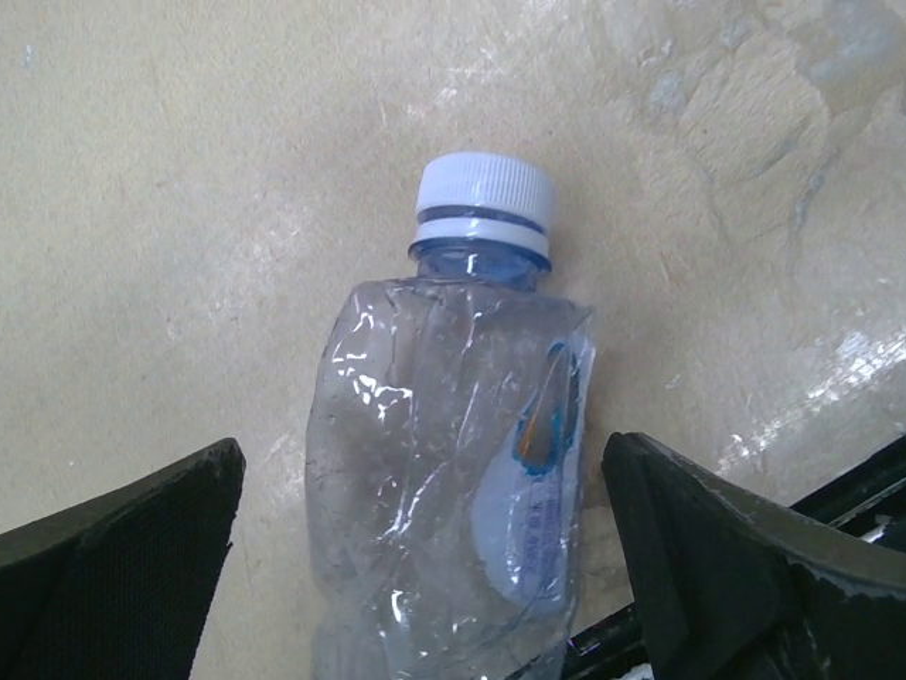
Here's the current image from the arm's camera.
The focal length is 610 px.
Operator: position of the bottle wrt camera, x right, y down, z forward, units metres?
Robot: (-0.006, 0.032, 0.150)
